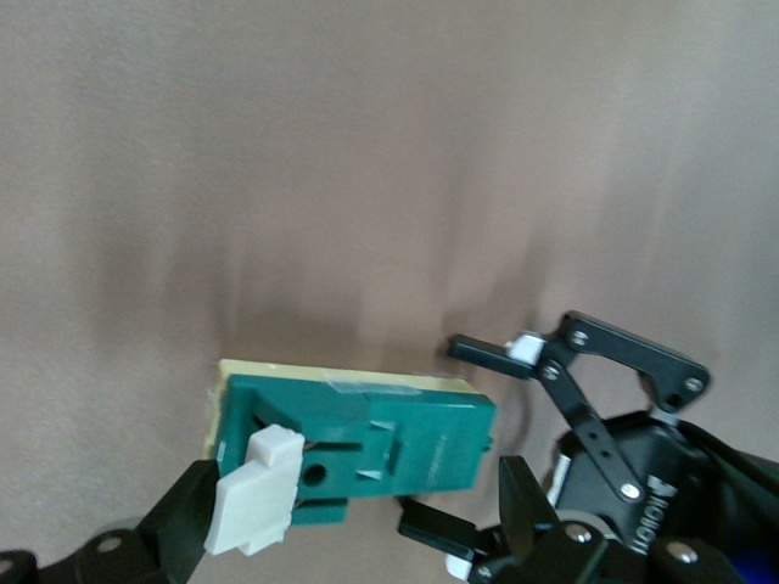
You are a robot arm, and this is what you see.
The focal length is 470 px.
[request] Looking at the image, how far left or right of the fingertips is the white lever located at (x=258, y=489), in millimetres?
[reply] left 29 mm
